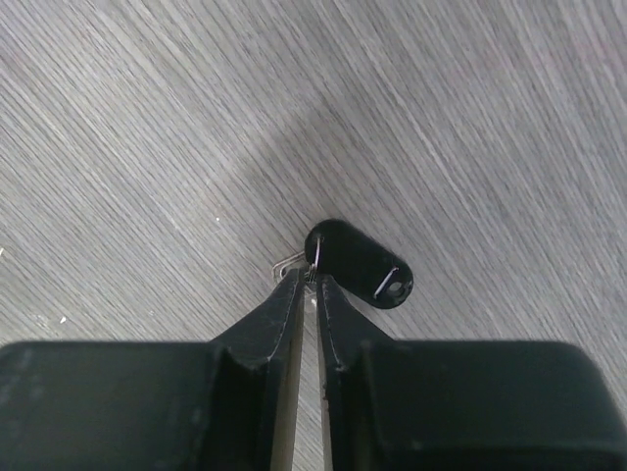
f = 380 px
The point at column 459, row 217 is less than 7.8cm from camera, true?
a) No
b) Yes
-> a) No
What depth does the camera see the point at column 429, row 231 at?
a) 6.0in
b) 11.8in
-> a) 6.0in
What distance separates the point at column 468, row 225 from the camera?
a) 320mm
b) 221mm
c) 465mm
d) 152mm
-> d) 152mm
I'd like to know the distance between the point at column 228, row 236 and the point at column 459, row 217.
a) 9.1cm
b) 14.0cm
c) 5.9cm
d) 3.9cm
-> a) 9.1cm
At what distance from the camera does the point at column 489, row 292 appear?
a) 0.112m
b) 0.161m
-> b) 0.161m
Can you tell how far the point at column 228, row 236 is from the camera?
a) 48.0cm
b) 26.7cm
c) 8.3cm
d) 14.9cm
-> d) 14.9cm
